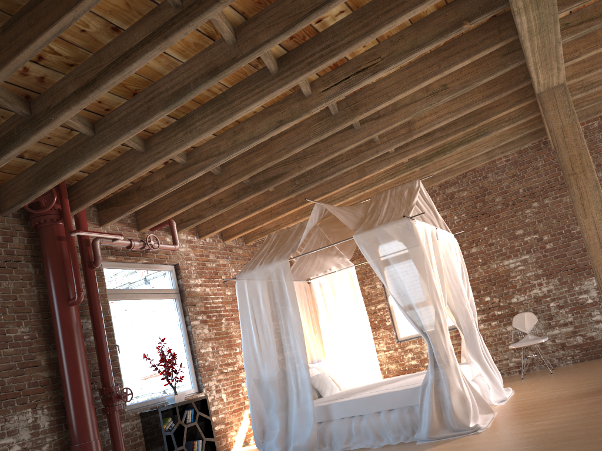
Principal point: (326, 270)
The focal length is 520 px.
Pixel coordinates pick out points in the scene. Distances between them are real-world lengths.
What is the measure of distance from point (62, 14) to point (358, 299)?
16.8 feet

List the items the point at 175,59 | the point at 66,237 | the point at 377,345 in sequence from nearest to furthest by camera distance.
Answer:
the point at 175,59 < the point at 66,237 < the point at 377,345

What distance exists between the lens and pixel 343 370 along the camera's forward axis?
741 cm

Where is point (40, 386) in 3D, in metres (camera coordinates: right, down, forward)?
(-2.77, 1.13, 5.03)

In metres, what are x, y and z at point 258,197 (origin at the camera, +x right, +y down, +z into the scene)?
(-0.97, -1.04, 7.32)

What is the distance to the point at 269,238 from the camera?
22.4 ft

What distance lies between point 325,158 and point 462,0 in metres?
2.38

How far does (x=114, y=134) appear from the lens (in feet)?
14.7

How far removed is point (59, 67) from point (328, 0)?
6.58 ft

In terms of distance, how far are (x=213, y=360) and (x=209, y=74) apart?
4364 millimetres

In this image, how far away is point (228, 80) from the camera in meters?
4.54

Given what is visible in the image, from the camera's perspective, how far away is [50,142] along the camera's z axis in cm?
469

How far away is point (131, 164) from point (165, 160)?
409mm

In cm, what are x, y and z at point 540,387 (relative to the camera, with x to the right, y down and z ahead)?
(258, 141, 623)

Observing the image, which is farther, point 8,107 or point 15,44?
point 8,107

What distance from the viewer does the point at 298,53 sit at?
4.34m

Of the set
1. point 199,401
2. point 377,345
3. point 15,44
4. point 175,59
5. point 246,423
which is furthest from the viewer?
point 377,345

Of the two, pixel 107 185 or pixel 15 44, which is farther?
pixel 107 185

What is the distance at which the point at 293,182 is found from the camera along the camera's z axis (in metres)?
7.06

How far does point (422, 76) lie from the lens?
5.06 m

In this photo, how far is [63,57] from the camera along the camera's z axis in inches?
146

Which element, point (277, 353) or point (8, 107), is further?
point (277, 353)

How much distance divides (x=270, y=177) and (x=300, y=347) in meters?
2.26
